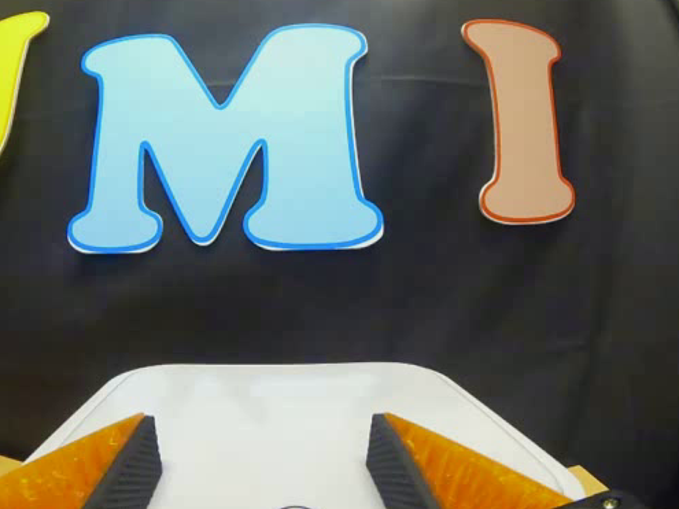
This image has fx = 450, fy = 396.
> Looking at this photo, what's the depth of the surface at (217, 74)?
Around 44.5 cm
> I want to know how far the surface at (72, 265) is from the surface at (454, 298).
Around 45.5 cm
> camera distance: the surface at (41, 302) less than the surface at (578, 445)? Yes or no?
Yes
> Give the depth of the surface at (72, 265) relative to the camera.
Around 43.9 cm
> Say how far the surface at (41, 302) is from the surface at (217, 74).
Around 37.6 cm
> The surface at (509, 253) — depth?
Around 51.9 cm
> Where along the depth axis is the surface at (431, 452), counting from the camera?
Around 12.8 cm
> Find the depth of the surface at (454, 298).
Around 51.1 cm
